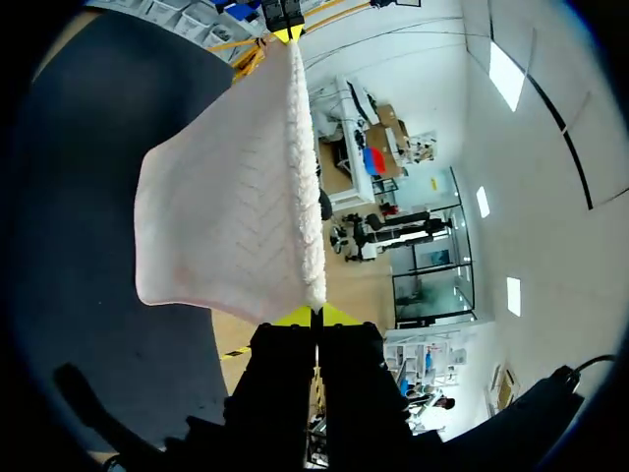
(1) Compute the depth of the spot at (458, 191) in camera coordinates. Report lengths in meters. Just the number.
Solution: 3.80
(2) Can you measure the spot at (455, 162) to the spot at (416, 95), in meters? Just the number.
Solution: 2.37
(3) Need to know how much deeper the spot at (448, 360) is than the spot at (416, 95). Report lengths in meters. Just the number.
Solution: 0.37
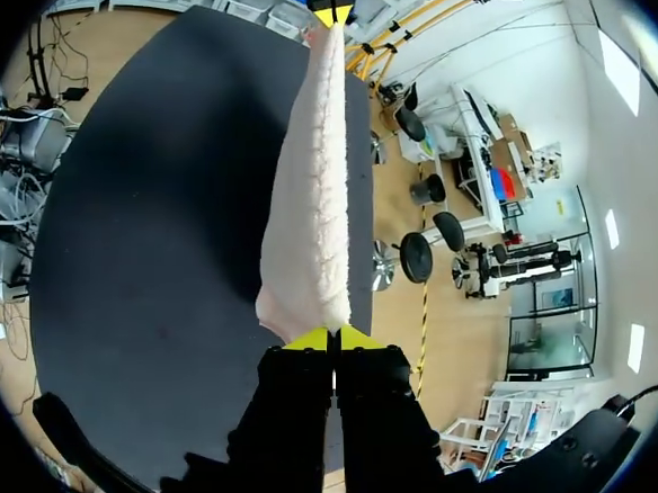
(4) Compute the depth of the spot at (474, 227) in camera coordinates. Report lengths in meters. Just the number.
Solution: 1.49
(5) Can you measure the spot at (445, 74) to the spot at (409, 70), in meters? Just the number.
Solution: 0.38
(6) Need to know how much deeper the spot at (445, 74) is than the spot at (193, 358). Report lengths in meters. Just the number.
Solution: 1.39
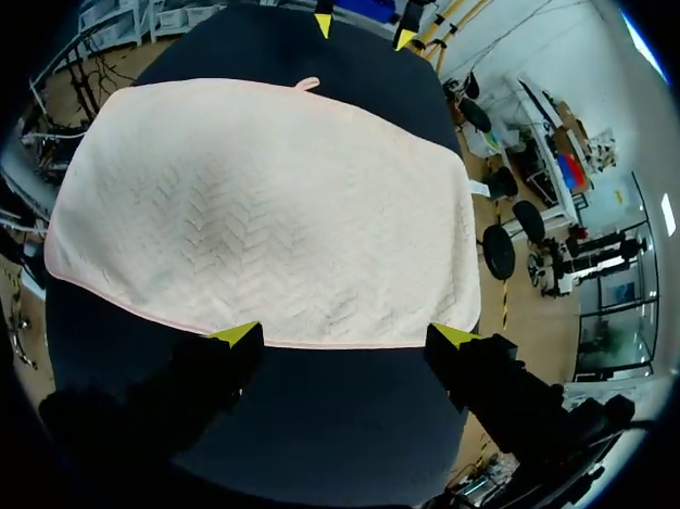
(7) Compute the depth of the towel located at (267, 207) in camera coordinates. Report lengths in meters. Just the number.
Solution: 0.25
(8) Can you measure the spot at (405, 56) to the spot at (304, 444), in meters? Just the number.
Solution: 0.87
